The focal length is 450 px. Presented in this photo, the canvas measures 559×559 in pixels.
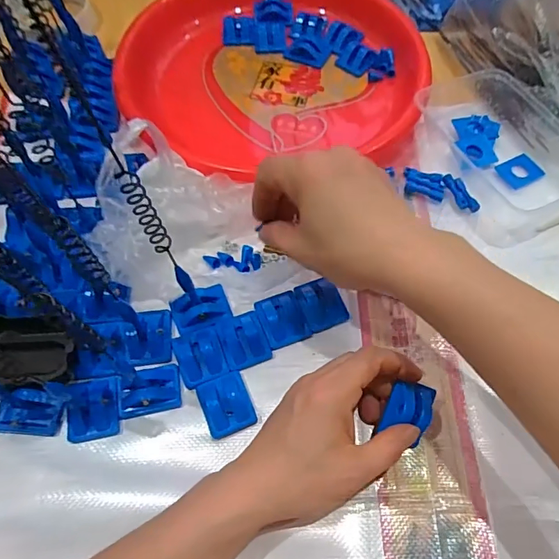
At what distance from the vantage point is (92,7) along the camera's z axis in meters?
0.612

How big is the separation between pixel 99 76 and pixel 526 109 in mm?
435

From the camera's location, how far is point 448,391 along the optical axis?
0.316m

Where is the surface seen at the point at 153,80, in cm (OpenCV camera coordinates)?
(-11.5, -18.7, 50.3)

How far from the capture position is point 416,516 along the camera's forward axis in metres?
0.272

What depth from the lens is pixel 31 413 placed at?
0.336 metres

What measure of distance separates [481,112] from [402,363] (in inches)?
12.77

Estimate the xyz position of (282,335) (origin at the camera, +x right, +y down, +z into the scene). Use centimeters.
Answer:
(0.5, 4.6, 35.3)

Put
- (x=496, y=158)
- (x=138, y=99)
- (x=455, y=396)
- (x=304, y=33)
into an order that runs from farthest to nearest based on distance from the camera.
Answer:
(x=304, y=33) > (x=138, y=99) > (x=496, y=158) > (x=455, y=396)

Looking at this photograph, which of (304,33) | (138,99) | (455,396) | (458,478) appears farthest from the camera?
(304,33)

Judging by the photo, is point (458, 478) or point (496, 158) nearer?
point (458, 478)

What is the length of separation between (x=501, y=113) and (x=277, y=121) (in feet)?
0.751

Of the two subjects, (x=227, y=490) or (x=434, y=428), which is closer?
(x=227, y=490)

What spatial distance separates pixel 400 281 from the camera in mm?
239

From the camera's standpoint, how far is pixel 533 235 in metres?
0.383

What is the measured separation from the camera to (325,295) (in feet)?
1.185

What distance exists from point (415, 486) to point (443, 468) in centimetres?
2.4

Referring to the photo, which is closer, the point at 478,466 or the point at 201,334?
the point at 478,466

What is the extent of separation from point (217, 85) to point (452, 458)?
43.6 centimetres

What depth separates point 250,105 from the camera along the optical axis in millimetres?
505

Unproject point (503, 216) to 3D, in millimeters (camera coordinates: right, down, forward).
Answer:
(206, -57, 395)

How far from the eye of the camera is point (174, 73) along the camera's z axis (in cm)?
51.4

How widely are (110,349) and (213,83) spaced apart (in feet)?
1.009
